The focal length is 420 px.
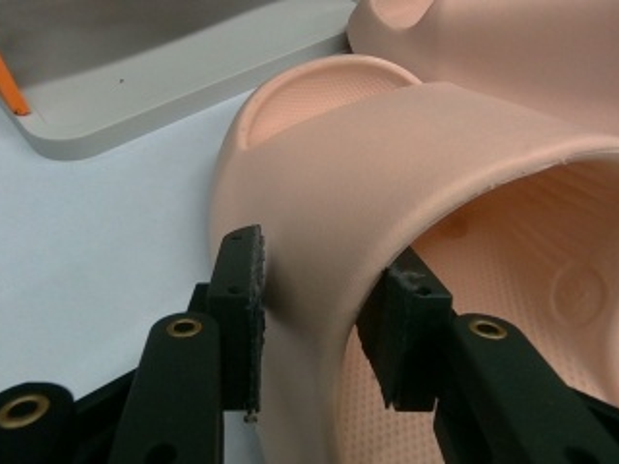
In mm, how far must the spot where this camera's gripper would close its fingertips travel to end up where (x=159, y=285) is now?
66

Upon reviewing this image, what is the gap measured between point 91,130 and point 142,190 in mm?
38

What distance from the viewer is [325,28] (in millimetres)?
269

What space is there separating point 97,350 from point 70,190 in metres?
0.078

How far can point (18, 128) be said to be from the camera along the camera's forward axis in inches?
7.42

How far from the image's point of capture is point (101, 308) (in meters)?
0.140

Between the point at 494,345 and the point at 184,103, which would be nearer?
the point at 494,345

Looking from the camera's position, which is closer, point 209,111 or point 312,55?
point 209,111

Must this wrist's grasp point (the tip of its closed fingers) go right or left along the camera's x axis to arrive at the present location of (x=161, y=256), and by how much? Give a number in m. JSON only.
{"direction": "left", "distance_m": 0.056}

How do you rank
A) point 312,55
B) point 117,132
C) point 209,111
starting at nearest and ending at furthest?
point 117,132 < point 209,111 < point 312,55

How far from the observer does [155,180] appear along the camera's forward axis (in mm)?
181

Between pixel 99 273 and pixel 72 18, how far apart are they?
0.194 m

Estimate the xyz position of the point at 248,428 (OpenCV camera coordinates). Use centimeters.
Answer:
(-1.5, 5.0, 10.5)

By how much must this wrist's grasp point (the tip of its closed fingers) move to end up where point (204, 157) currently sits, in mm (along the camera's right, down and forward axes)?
(-49, -43, 80)

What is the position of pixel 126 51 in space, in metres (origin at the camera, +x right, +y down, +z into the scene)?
(-0.104, -0.103, 0.231)

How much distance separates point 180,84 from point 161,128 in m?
0.030

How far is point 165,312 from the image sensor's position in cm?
14.2

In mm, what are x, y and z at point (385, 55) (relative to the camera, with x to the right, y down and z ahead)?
(40, -95, 229)

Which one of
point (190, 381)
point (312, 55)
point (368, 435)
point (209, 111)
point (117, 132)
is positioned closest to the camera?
point (190, 381)

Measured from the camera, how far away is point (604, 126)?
20.1 centimetres

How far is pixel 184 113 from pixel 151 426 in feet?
0.611

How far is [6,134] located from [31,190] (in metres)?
0.045

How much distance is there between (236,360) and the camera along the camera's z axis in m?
0.073

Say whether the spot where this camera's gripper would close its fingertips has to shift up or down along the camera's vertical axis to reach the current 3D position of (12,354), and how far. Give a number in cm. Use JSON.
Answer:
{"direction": "down", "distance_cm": 3.2}

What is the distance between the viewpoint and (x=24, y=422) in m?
0.050

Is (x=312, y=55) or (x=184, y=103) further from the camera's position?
(x=312, y=55)

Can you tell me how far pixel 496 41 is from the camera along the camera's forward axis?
0.198 meters
